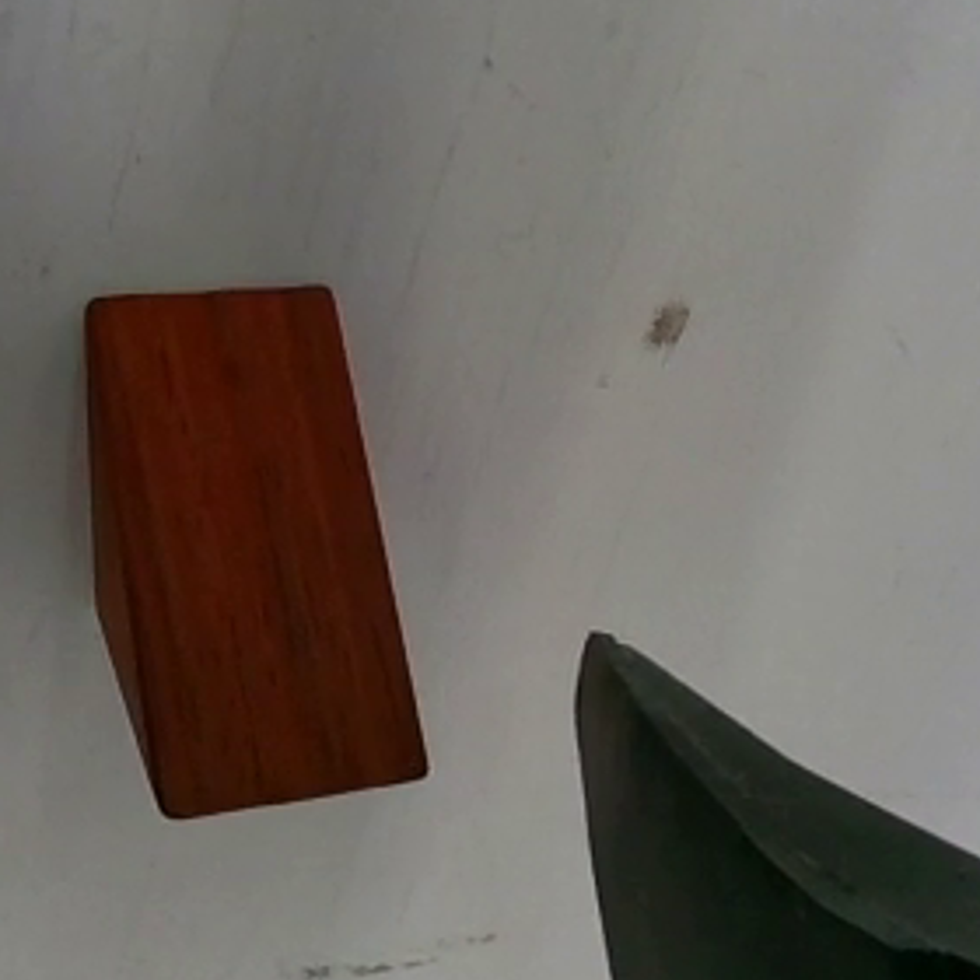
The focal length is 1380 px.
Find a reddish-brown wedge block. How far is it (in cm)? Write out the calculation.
Location: (250, 628)
Edge pixels: (185, 297), (285, 798)
Apparent span = √((285 − 185)² + (798 − 297)²) = 511 px
Actual span ≈ 5.8 cm
Depth = focal length × actual span ÷ apparent span = 1380 × 5.8 ÷ 511 = 15.7 cm
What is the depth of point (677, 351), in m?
0.184
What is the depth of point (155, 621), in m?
0.146
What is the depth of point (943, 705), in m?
0.235
